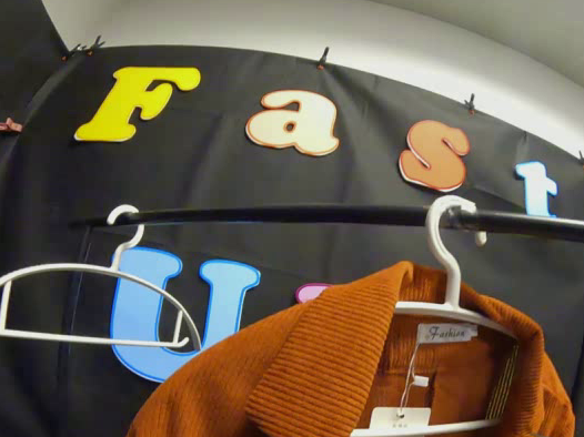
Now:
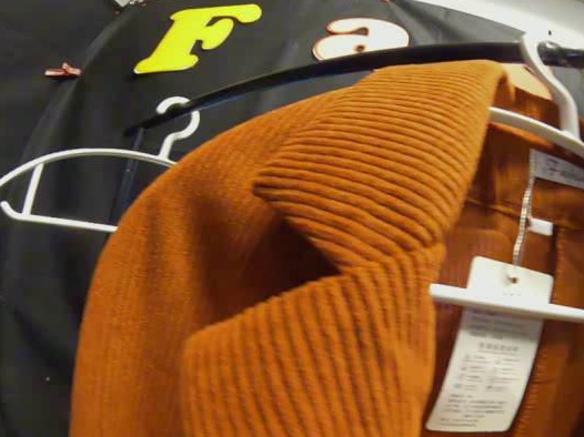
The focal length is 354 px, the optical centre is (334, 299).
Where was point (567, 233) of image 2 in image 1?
[443, 374]
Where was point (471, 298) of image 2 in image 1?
[371, 434]
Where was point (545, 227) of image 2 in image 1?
[423, 381]
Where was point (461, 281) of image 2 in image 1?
[365, 424]
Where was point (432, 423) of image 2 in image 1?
out of view
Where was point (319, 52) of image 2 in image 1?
[251, 130]
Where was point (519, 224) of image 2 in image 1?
[406, 380]
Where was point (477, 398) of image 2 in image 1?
out of view
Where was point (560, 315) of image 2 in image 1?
[436, 431]
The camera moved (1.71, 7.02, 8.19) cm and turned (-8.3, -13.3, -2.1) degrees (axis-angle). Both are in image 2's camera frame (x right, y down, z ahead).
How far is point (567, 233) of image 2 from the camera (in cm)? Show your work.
In image 1: (443, 374)
Lens distortion: too large to triangulate
Depth ≈ 14.7 cm
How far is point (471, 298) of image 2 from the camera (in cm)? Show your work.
In image 1: (371, 434)
Lens distortion: too large to triangulate
Depth ≈ 13.6 cm
